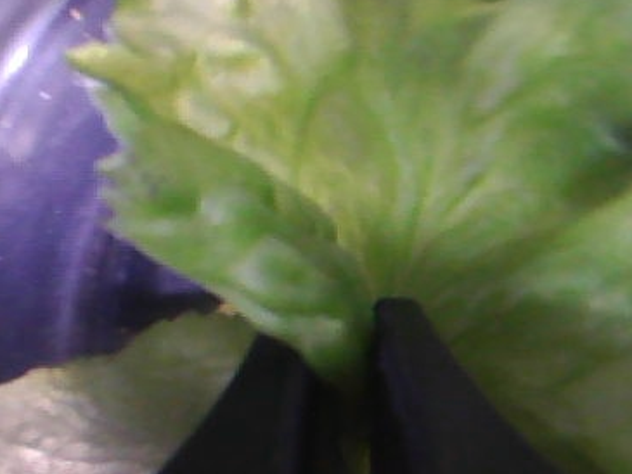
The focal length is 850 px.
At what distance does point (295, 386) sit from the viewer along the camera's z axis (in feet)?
0.310

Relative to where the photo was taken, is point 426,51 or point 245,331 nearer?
point 426,51

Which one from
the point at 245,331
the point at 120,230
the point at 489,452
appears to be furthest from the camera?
the point at 245,331

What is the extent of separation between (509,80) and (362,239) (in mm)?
29

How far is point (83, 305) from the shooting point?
149mm

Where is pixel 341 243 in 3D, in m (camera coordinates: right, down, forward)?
(0.004, 0.001, 0.117)

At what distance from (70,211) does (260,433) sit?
0.075 meters

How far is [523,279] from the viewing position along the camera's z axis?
11.7 cm

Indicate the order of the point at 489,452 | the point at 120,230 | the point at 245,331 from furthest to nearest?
the point at 245,331 → the point at 120,230 → the point at 489,452

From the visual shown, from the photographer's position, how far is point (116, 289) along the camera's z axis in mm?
149

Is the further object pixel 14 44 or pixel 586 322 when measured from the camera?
pixel 14 44

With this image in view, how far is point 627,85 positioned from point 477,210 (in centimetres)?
2.6

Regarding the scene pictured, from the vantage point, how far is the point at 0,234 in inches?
5.84

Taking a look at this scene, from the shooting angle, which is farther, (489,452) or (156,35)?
(156,35)

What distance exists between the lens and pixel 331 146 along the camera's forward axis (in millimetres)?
116

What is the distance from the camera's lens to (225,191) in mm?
108

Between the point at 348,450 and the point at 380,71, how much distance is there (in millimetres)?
52

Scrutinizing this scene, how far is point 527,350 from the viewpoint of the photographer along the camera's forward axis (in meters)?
0.118

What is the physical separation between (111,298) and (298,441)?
0.071 metres

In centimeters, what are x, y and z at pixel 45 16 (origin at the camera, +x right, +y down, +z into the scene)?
(-4.7, -3.9, 14.9)

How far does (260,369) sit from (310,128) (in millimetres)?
34

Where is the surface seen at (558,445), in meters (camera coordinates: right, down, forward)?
(0.033, 0.028, 0.120)

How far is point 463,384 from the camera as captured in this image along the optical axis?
9.5 centimetres
